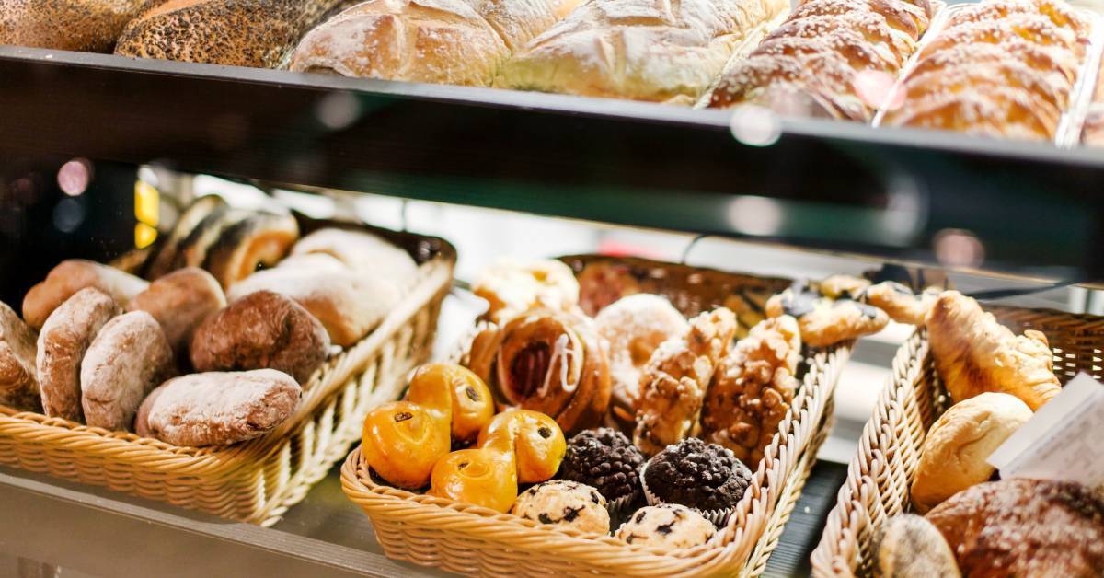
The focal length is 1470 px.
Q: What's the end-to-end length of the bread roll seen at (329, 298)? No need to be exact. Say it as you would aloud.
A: Twelve centimetres
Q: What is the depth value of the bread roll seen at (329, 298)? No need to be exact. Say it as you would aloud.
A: One hundred ten centimetres
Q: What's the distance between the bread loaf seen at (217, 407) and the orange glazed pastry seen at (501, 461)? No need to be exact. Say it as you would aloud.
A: Nineteen centimetres
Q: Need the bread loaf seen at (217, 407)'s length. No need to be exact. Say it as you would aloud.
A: Eleven centimetres
